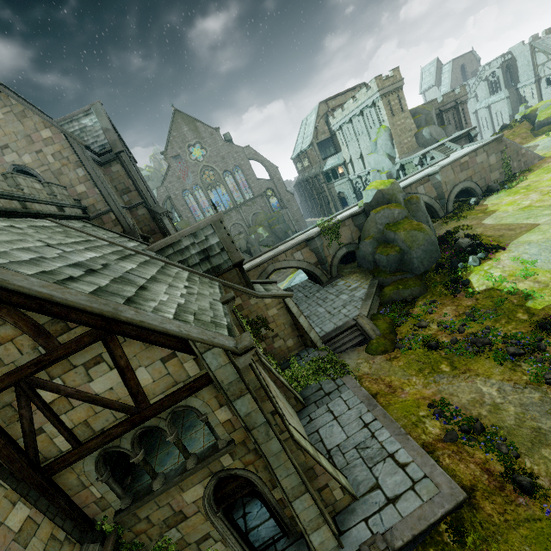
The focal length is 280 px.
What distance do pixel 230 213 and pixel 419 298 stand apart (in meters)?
43.2

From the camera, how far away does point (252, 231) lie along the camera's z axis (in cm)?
5453

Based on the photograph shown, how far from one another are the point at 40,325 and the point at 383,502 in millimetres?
10828

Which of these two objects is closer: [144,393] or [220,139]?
[144,393]

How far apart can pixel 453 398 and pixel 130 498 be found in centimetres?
1254

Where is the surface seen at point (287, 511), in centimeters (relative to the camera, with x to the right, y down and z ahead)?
(39, 747, 870)

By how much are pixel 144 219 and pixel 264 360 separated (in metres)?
15.9

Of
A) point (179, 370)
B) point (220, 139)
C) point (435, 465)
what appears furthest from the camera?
point (220, 139)

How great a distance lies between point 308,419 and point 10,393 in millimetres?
10881

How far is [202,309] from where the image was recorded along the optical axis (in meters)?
9.80

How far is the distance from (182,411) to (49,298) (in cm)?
703

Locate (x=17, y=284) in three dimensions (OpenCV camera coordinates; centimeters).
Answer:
(-538, 19, 575)

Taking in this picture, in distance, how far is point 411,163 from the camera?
1426 inches

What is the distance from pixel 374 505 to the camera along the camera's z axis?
872 centimetres

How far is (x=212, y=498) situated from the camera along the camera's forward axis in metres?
8.08

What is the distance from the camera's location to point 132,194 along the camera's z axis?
21672mm

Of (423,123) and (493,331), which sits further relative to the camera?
(423,123)

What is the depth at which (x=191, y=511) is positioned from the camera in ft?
25.8

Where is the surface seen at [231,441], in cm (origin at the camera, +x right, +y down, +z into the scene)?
(-124, 464, 771)

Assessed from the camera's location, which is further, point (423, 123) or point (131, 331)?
point (423, 123)

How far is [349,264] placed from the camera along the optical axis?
94.6 ft

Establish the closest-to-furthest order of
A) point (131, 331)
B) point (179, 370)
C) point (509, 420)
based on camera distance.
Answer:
1. point (131, 331)
2. point (179, 370)
3. point (509, 420)

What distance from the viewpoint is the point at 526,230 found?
19.2 meters
